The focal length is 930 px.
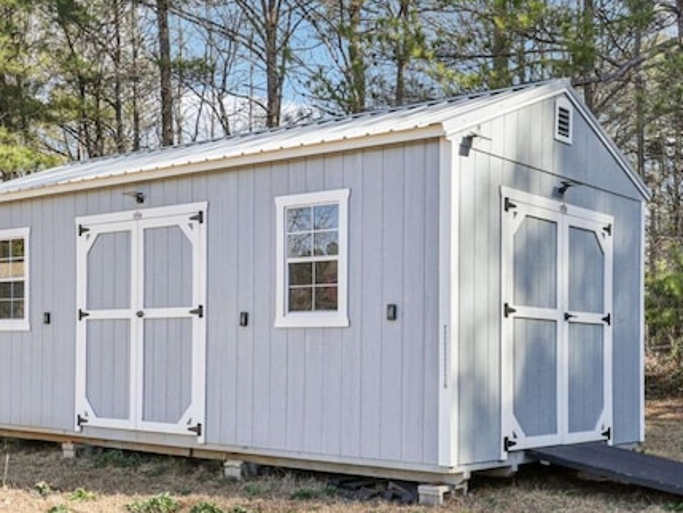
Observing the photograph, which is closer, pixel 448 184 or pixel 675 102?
pixel 448 184

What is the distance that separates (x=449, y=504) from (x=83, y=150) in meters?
13.0

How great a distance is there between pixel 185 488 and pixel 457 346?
227 cm

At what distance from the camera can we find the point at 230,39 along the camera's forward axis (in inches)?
689

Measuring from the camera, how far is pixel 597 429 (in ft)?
24.7

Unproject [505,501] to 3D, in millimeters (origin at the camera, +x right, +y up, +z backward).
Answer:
(1058, -1576, -5974)

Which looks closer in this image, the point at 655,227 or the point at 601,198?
the point at 601,198

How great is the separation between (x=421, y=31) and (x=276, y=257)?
6.87 m

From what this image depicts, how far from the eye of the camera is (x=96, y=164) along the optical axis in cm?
1011

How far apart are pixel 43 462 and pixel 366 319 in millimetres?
3480

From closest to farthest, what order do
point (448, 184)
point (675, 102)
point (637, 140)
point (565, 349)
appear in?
point (448, 184)
point (565, 349)
point (675, 102)
point (637, 140)

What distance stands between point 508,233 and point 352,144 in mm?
1280

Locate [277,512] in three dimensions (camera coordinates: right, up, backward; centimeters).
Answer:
(-39, -156, -565)

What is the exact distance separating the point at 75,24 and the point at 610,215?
446 inches

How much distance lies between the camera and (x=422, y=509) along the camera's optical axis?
5.79m

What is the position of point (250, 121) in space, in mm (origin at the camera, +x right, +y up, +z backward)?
(-1825, 2706, -18918)

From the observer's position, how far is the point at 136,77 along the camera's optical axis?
17.1 m

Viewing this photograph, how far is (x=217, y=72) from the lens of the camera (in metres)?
18.3

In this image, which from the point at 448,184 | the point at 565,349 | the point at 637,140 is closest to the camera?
the point at 448,184

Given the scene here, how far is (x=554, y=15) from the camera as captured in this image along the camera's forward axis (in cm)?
1205

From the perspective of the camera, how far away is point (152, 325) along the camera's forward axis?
765cm

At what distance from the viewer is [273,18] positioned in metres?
16.6

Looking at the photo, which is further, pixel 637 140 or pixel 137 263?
pixel 637 140
